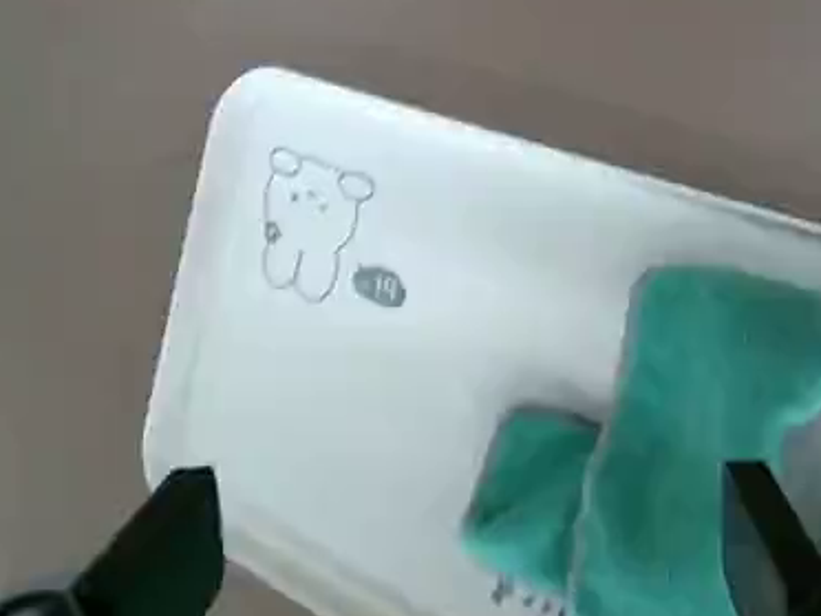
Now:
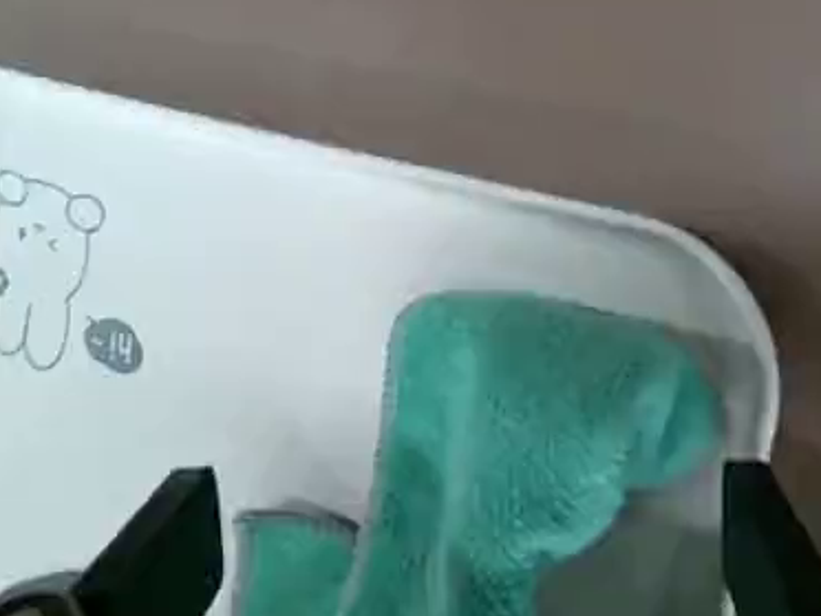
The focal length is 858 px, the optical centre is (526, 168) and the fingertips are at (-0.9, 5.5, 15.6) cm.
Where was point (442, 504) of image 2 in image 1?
[678, 404]
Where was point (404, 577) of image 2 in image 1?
[650, 449]
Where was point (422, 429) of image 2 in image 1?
[659, 355]
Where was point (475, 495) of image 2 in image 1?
[706, 400]
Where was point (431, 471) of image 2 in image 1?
[668, 383]
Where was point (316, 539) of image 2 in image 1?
[555, 428]
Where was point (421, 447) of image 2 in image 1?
[659, 366]
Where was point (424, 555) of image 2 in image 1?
[666, 435]
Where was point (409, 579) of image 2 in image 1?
[654, 450]
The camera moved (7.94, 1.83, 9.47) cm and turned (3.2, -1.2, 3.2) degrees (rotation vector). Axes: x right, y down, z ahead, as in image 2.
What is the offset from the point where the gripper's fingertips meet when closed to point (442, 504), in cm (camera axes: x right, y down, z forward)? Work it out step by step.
In image 1: (678, 404)
Lens distortion: small
Without the rotation = (678, 404) rotated by (-3.2, 1.2, -3.2) degrees = (714, 448)
Parallax in x = 714 - 442 = 272 px
Pixels from centre = 714 - 526 = 188 px
Depth = (focal length × move right - pixels from centre × move ahead) / parallax = (858 × 7.94 - 188 × 9.47) / 272 = (6812.52 - 1780.36) / 272 = 5032.16 / 272 = 18.5 cm
Right of the camera = (x - centre x) × depth / focal length = (442 - 526) × 18.5 / 858 = -1.8 cm
Down from the camera = (y - centre y) × depth / focal length = (504 - 168) × 18.5 / 858 = 7.2 cm
From the fingertips = (right, down, depth) - fingertips = (-1.8, 7.2, 18.5) - (-0.9, 5.5, 15.6) = (-0.9, 1.7, 2.9) cm
Between the fingers? no
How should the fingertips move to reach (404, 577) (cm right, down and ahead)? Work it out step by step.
In image 1: (650, 449)
Lens distortion: small
Without the rotation = (650, 449) rotated by (-3.2, 1.2, -3.2) degrees = (688, 496)
Parallax in x = 688 - 404 = 284 px
Pixels from centre = 688 - 526 = 162 px
Depth = (focal length × move right - pixels from centre × move ahead) / parallax = (858 × 7.94 - 162 × 9.47) / 284 = (6812.52 - 1534.14) / 284 = 5278.38 / 284 = 18.6 cm
Right of the camera = (x - centre x) × depth / focal length = (404 - 526) × 18.6 / 858 = -2.6 cm
Down from the camera = (y - centre y) × depth / focal length = (577 - 168) × 18.6 / 858 = 8.9 cm
From the fingertips = (right, down, depth) - fingertips = (-2.6, 8.9, 18.6) - (-0.9, 5.5, 15.6) = (-1.7, 3.4, 3.0) cm
Between the fingers? no
